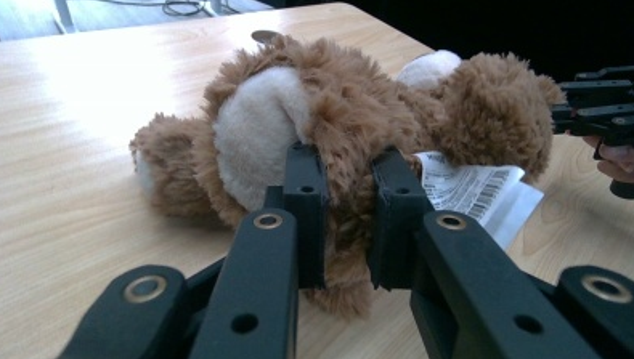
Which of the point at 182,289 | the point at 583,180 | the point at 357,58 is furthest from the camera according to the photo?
the point at 583,180

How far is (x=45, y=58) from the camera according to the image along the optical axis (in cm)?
36.0

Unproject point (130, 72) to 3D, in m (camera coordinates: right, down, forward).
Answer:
(-0.201, -0.115, 0.371)

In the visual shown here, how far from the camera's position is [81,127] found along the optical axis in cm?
29.9

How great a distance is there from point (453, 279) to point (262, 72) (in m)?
0.102

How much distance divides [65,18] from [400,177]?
1.940 metres

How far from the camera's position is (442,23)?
1291mm

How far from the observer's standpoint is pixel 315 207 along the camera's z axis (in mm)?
84

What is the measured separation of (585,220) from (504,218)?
0.886 ft

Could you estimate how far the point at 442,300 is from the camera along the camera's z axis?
76 millimetres

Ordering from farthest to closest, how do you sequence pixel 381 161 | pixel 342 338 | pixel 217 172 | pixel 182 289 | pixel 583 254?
pixel 583 254
pixel 342 338
pixel 217 172
pixel 381 161
pixel 182 289

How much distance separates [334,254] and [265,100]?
59 millimetres

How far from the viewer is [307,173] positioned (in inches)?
3.65

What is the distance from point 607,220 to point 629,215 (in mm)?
37

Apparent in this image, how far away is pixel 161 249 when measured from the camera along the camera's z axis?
0.234 m

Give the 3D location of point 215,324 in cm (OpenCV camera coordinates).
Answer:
(-1.5, 2.1, 5.1)

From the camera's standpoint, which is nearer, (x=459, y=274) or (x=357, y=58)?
(x=459, y=274)

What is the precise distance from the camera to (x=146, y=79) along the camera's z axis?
0.367 metres

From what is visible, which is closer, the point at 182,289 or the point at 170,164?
the point at 182,289

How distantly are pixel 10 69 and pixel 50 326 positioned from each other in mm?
284

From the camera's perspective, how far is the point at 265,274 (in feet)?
0.198

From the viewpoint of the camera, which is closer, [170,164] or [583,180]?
[170,164]

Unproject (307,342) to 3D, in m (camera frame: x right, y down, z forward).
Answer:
(-0.006, 0.097, 0.209)
